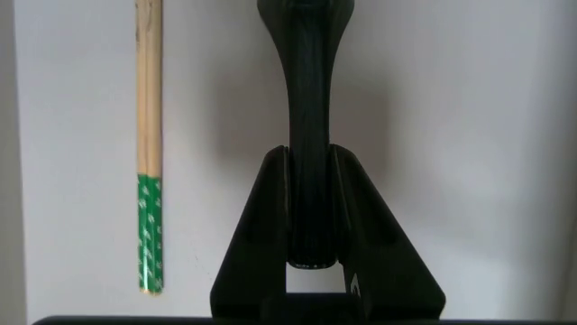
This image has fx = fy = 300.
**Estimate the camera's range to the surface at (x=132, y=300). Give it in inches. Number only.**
7.2

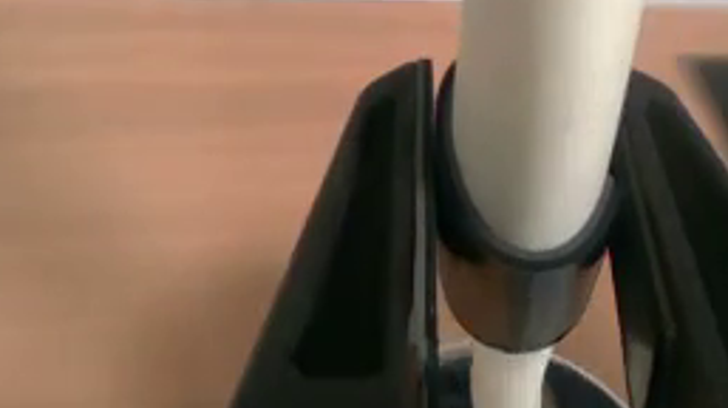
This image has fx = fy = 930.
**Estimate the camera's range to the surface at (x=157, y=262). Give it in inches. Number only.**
24.9

